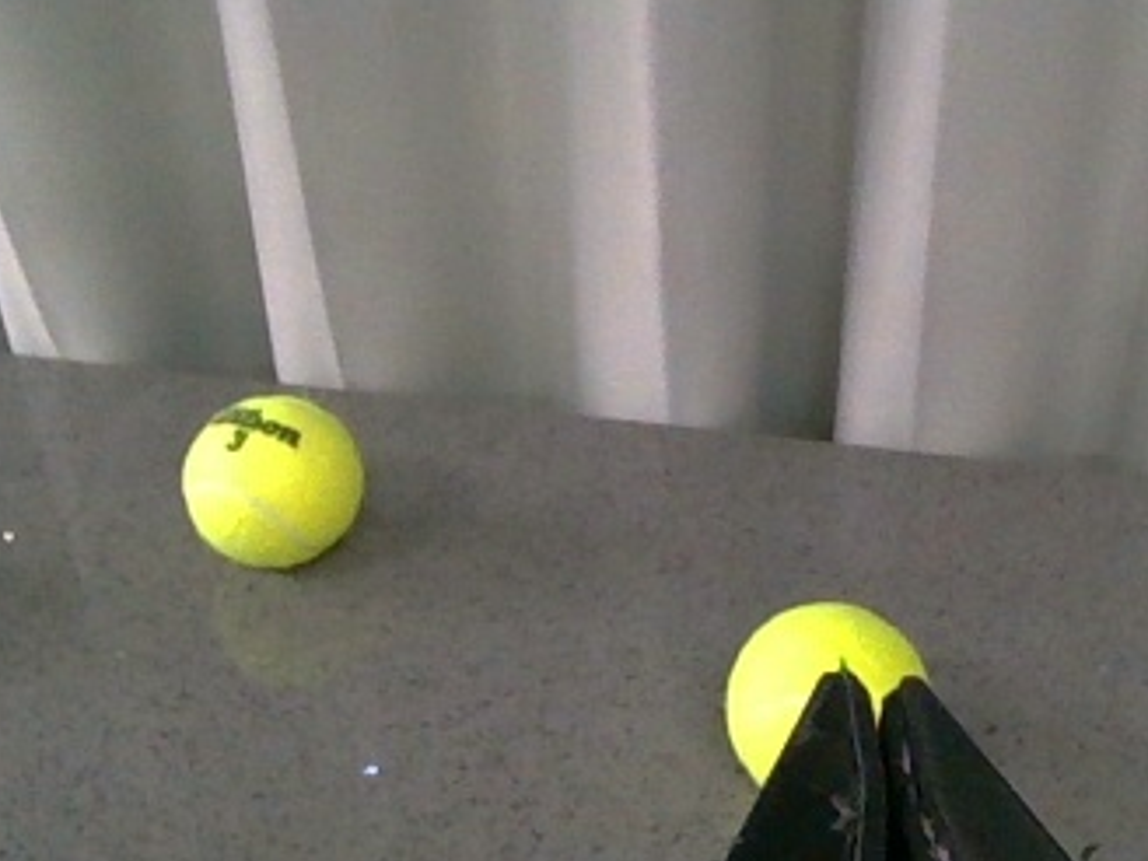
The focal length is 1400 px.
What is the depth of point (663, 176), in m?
0.590
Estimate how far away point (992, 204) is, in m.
0.589
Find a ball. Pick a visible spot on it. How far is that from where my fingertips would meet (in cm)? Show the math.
Where the fingertips would meet: pixel (839, 715), depth ~ 10.0 cm
Ball: pixel (274, 470), depth ~ 53.0 cm
Forward = object depth - fingertip depth = 53.0 - 10.0 = 43.0 cm
Right of the fingertips ~ -18.1 cm
Down from the fingertips ~ 0.4 cm
Total distance = sqrt(forward**2 + right**2 + down**2) = sqrt(43.0**2 + (-18.1)**2 + 0.4**2) = 46.7 cm
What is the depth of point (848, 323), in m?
0.640
